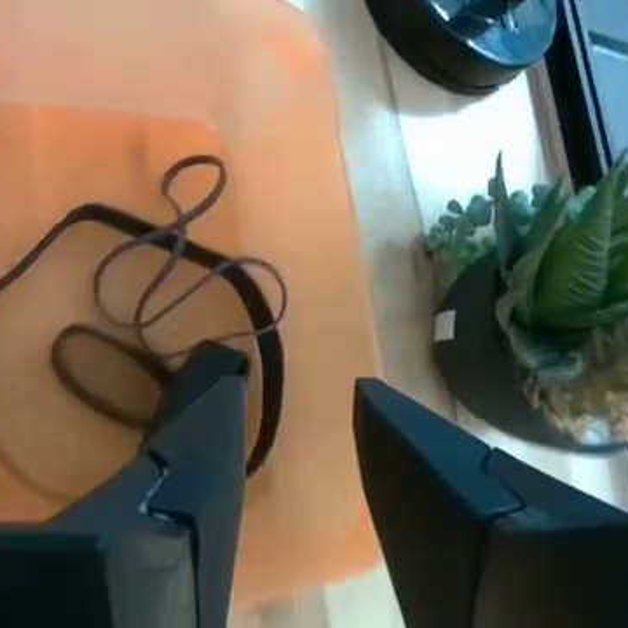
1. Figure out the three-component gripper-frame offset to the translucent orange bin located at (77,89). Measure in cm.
It's 8.3 cm left, 5.9 cm up and 14.5 cm forward.
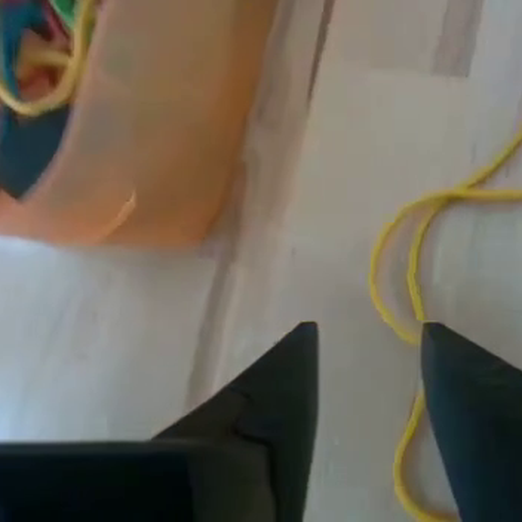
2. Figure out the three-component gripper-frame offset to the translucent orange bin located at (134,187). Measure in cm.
It's 4.9 cm left, 3.6 cm up and 0.1 cm back.
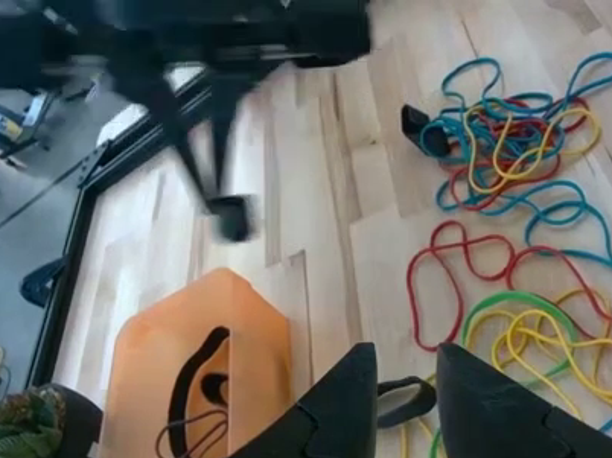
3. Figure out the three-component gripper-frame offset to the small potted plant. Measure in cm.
It's 25.9 cm left, 18.3 cm down and 21.5 cm forward.
